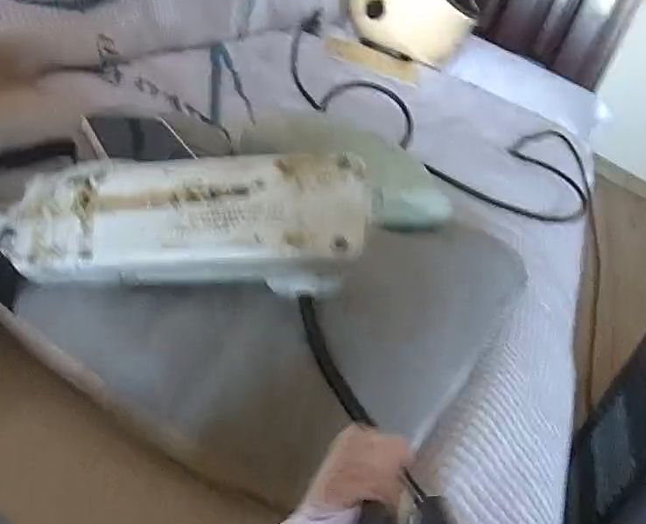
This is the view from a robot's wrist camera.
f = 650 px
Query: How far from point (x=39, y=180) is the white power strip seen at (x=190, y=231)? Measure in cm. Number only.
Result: 9.5
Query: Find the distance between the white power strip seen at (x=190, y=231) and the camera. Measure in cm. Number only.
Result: 28.9
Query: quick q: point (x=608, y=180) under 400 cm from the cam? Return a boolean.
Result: true
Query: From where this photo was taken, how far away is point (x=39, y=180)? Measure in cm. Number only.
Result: 31.3
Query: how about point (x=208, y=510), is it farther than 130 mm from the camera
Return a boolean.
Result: true
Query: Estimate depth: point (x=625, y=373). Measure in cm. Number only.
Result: 67.0
